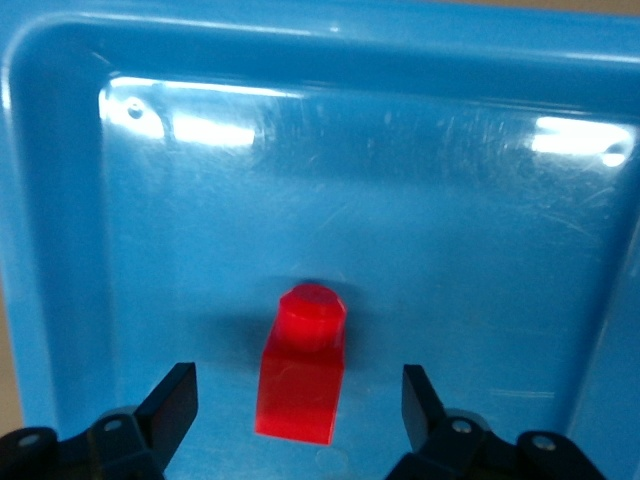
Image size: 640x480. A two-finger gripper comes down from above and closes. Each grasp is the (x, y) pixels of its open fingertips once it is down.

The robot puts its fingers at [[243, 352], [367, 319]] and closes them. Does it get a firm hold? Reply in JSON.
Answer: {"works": true}

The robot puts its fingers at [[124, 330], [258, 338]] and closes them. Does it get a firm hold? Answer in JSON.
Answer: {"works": false, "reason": "finger_hits_object"}

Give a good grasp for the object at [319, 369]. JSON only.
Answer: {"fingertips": [[242, 338], [368, 357]]}

